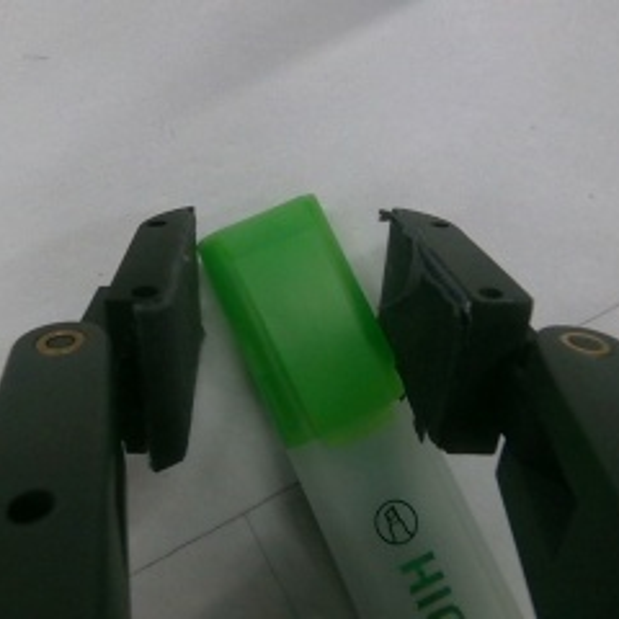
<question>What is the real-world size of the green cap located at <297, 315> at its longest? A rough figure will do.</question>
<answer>close to 4 centimeters</answer>
